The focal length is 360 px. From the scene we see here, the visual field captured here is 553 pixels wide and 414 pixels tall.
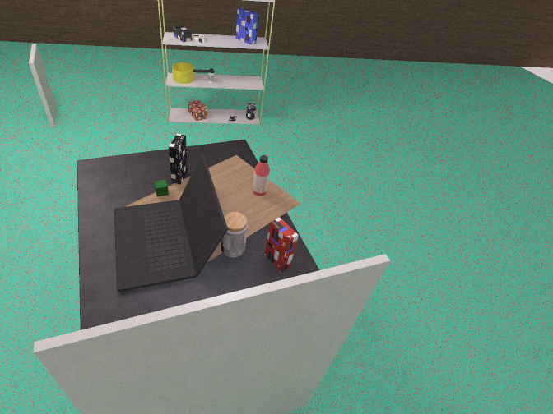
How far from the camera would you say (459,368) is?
1.764 meters

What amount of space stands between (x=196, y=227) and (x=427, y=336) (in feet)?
4.466

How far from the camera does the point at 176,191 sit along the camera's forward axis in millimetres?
1344

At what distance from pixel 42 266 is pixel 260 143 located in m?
1.728

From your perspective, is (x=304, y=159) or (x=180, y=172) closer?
(x=180, y=172)

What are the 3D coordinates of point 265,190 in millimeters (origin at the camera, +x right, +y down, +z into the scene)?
(-46, -62, 1386)

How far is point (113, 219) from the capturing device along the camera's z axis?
1.206 meters

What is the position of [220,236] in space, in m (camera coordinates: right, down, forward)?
(-0.158, 0.080, 0.995)

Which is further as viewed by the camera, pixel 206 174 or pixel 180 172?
pixel 180 172

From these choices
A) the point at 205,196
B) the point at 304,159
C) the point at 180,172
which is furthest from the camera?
the point at 304,159

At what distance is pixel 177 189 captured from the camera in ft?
4.443

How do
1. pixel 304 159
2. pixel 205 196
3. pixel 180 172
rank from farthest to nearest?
pixel 304 159 → pixel 180 172 → pixel 205 196

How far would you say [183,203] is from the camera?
125.5cm

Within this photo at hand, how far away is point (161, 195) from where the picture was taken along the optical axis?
51.78 inches

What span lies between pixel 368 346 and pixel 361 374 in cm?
14.6

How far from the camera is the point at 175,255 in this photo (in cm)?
111.9

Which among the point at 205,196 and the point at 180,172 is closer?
the point at 205,196

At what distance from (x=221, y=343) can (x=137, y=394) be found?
254mm

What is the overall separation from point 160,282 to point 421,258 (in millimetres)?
1684

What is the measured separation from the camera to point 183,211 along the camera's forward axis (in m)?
1.250

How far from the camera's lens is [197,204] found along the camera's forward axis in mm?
1154

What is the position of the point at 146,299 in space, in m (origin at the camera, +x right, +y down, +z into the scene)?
(-0.374, 0.264, 1.013)

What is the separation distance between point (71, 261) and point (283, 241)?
1.386m
